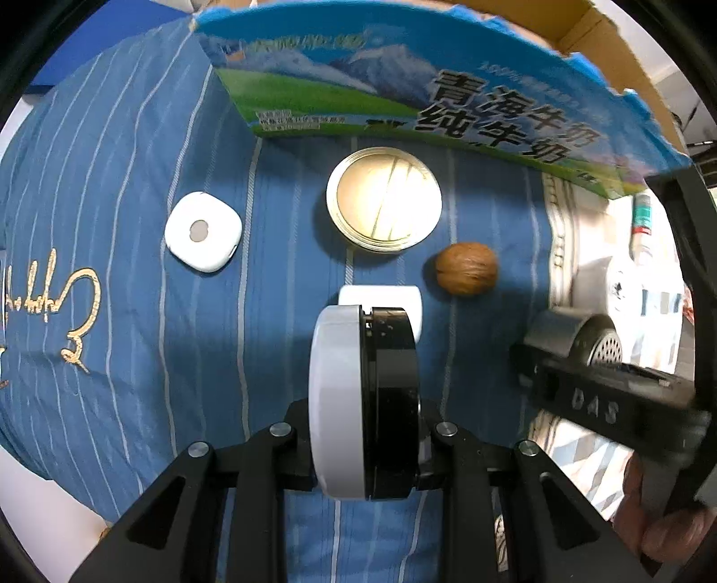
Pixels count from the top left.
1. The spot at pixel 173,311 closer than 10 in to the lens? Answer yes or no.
Yes
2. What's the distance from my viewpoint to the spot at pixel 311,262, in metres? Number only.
0.17
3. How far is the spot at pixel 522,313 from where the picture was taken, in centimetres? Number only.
18
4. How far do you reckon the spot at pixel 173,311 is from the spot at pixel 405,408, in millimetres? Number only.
170
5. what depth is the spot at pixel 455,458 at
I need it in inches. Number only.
3
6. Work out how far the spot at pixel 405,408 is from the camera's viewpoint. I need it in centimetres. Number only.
7
